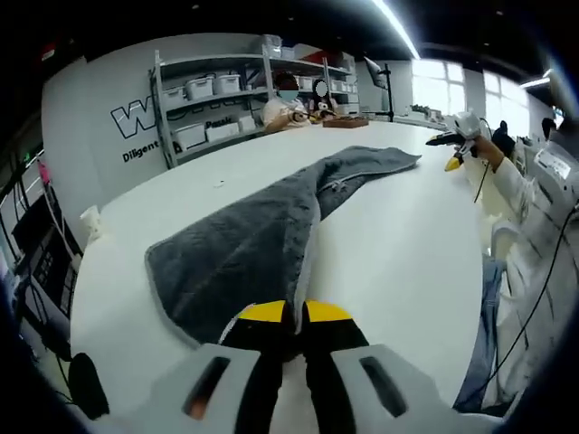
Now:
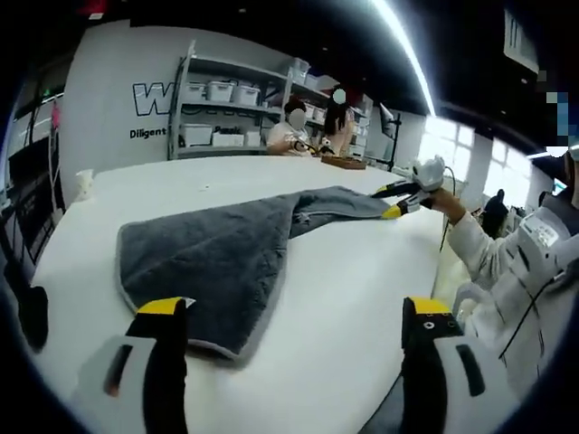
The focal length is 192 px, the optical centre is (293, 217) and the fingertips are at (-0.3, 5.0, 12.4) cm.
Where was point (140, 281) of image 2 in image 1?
[189, 306]
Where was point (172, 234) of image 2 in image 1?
[206, 241]
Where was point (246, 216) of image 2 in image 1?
[278, 199]
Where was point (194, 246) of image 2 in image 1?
[238, 248]
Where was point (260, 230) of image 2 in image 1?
[300, 209]
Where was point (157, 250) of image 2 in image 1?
[196, 263]
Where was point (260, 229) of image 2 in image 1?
[300, 208]
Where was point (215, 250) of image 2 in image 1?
[261, 244]
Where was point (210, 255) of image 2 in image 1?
[257, 251]
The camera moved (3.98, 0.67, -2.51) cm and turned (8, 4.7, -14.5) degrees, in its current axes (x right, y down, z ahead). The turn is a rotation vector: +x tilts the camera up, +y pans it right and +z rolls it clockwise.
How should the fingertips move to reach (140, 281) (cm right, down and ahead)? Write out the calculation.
In image 1: (189, 306)
Lens distortion: too large to triangulate
Depth by eye ~ 16.7 cm
Right of the camera ~ -18.6 cm
Down from the camera ~ 7.8 cm
Offset = (right, down, depth) - fingertips = (-18.6, 7.8, 16.7) - (-0.3, 5.0, 12.4) = (-18.3, 2.8, 4.3) cm
Between the fingers? no
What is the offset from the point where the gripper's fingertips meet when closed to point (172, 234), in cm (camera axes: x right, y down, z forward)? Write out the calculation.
In image 1: (206, 241)
Lens distortion: too large to triangulate
Depth by eye ~ 27.0 cm
Right of the camera ~ -20.1 cm
Down from the camera ~ 2.9 cm
Offset = (right, down, depth) - fingertips = (-20.1, 2.9, 27.0) - (-0.3, 5.0, 12.4) = (-19.8, -2.1, 14.6) cm
Between the fingers? no
